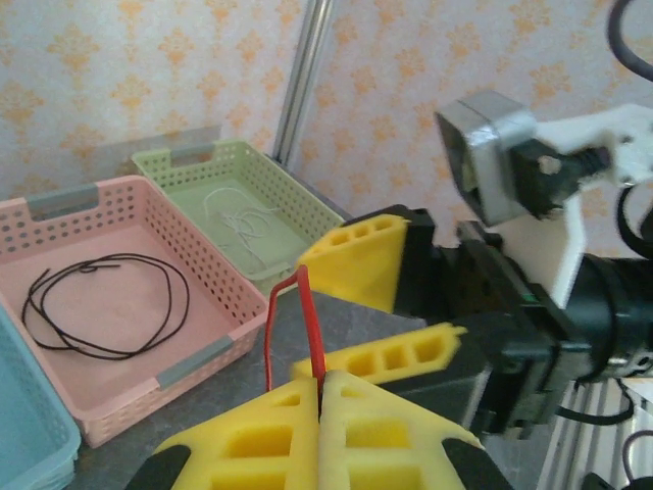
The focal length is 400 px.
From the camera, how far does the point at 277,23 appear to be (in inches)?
27.29

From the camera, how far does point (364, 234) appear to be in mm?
215

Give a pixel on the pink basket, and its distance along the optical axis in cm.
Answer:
[218,347], 39.1 cm

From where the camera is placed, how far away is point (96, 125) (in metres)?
0.556

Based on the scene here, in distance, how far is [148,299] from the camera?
0.503 m

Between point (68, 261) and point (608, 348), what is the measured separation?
1.845 ft

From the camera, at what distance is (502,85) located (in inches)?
23.72

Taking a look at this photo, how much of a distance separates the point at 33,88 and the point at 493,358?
0.571 metres

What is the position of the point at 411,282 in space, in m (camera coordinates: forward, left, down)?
(0.220, -0.049, 0.020)

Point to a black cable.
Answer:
(103, 305)

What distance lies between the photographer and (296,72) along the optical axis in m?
0.791

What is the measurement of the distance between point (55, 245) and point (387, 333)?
1.519ft

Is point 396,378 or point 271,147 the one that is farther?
point 271,147

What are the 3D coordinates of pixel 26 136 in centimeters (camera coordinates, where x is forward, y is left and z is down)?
(49.6, 36.9, -13.7)

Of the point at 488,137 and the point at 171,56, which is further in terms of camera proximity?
the point at 171,56

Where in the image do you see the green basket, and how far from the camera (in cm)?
[307, 208], 65.5 cm

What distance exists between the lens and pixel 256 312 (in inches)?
18.34

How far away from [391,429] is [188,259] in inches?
19.82

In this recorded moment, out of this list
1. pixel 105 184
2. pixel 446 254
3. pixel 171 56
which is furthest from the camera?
pixel 171 56

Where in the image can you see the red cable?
(309, 319)

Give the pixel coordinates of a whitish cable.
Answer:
[240, 219]

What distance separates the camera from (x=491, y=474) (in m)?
0.054
